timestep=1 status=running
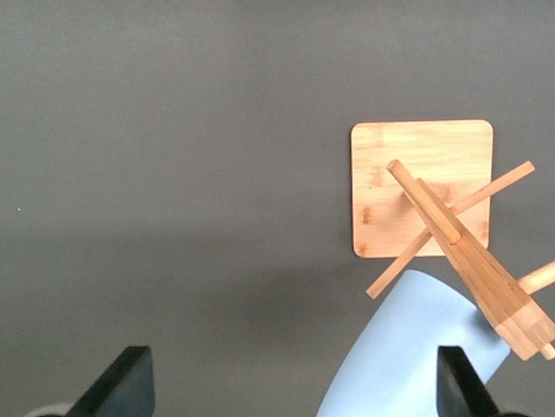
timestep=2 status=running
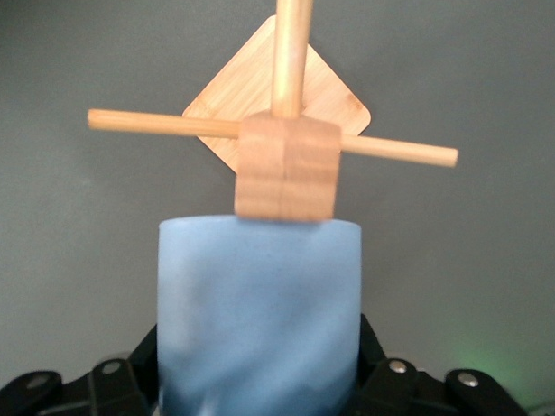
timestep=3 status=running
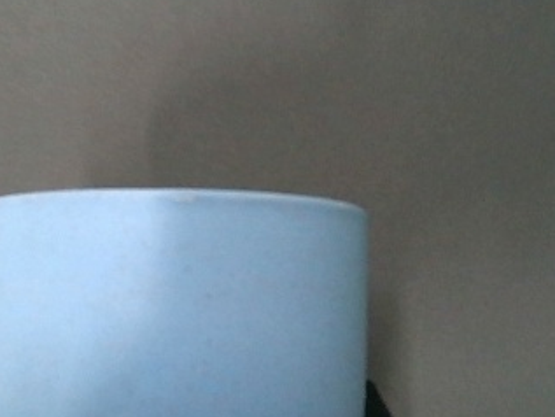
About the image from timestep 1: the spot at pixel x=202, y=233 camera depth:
60.8 centimeters
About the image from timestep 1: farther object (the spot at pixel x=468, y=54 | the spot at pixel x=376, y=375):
the spot at pixel x=468, y=54
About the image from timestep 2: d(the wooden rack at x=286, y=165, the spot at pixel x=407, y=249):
42.5 centimeters
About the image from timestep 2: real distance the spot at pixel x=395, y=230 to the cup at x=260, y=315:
39.5 centimeters
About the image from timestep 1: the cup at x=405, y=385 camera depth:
25.9 centimeters
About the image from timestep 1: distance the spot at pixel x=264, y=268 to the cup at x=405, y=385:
36.2 centimeters
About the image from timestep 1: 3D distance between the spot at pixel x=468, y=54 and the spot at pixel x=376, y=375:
40.5 centimeters
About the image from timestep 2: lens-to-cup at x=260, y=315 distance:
9.8 centimeters
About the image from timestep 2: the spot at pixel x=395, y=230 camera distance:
46.0 centimeters
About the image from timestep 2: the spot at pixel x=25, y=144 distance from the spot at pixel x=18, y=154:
1.7 centimeters
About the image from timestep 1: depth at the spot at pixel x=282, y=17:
53.9 centimeters
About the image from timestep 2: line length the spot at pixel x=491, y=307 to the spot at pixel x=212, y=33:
51.9 centimeters
